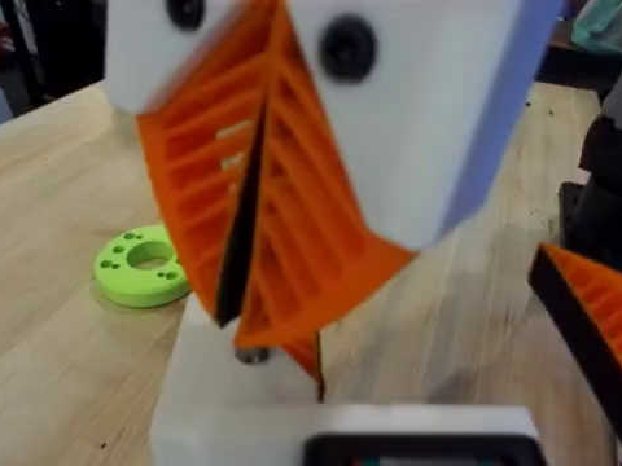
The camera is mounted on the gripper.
> Which is farther out, point <7, 444> or point <258, 242>?
point <7, 444>
> I want to know how far point <18, 378> is from point <401, 218>. Round it. Say it as you would aloud.
thirty-four centimetres
> Given 20 centimetres, is point <259, 73> nearer the camera than that?
yes
